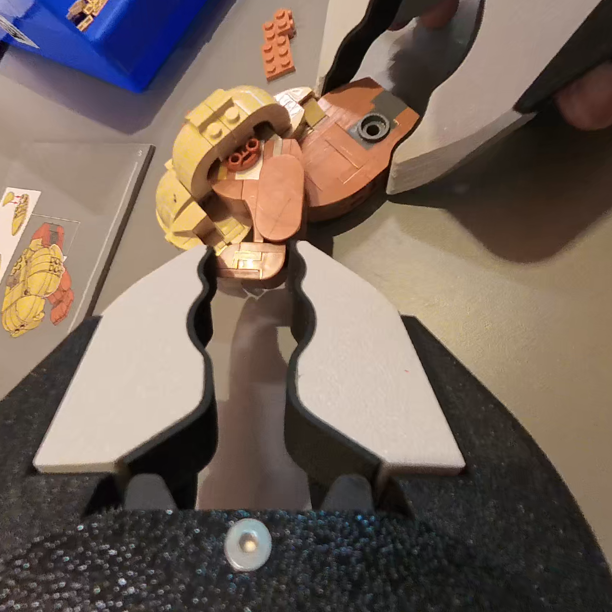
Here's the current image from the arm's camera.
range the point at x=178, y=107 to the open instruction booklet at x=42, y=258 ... 125 mm
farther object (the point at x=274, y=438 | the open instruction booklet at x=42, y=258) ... the open instruction booklet at x=42, y=258
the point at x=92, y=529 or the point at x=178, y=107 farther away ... the point at x=178, y=107
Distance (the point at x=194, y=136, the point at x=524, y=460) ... 127 mm
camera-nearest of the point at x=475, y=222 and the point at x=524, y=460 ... the point at x=524, y=460
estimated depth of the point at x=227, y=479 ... 157 mm
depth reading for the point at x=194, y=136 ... 128 mm
